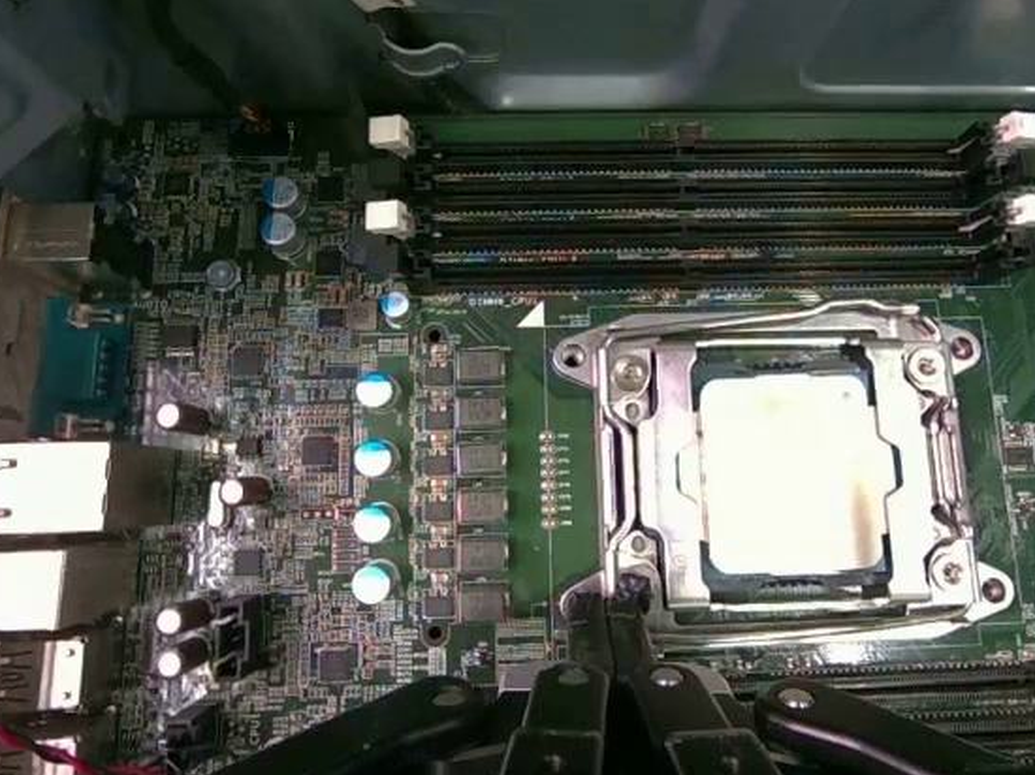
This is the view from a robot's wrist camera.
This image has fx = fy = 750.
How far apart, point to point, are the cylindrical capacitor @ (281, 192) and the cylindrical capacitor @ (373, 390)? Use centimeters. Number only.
5.2

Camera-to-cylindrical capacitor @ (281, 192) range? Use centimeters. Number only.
17.4

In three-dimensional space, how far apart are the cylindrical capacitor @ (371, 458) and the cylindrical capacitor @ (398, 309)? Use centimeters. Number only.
3.4

